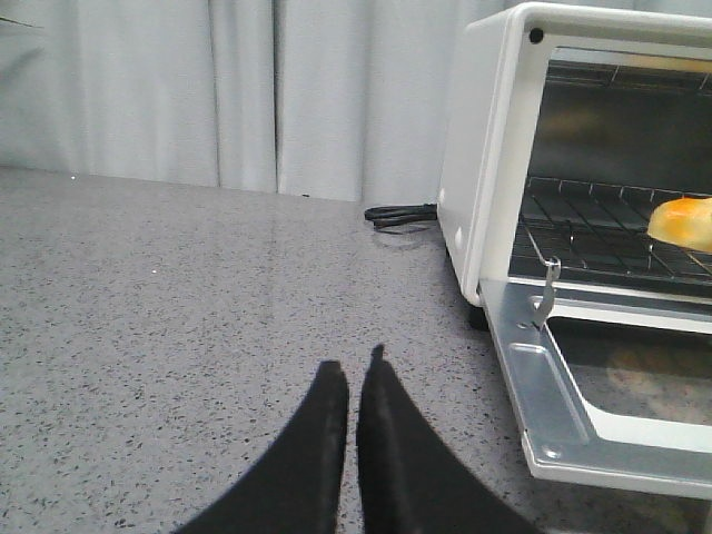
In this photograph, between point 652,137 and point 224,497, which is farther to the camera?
point 652,137

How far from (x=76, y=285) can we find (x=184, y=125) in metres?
0.31

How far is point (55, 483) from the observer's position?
0.22 m

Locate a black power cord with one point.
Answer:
[399, 214]

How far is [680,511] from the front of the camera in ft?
0.75

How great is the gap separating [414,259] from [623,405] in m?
0.23

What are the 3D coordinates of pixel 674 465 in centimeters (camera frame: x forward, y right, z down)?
(19.7, 11.3, 7.8)

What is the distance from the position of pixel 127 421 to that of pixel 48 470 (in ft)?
0.12

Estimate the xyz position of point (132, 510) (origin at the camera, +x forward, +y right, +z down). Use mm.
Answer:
(208, -84, 100)

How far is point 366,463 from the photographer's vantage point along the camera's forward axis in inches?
3.80

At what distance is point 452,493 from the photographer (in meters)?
0.07

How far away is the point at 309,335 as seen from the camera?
34.4cm

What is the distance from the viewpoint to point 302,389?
289mm

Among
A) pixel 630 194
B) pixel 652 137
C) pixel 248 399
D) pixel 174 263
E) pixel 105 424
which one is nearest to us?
pixel 105 424

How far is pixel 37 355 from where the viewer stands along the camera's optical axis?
0.987 ft

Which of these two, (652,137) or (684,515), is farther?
(652,137)

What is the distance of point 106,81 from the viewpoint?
0.64 m

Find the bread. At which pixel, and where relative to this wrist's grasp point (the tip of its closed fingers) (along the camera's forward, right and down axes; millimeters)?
(685, 219), offset (201, 189, -47)

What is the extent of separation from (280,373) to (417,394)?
0.07 m
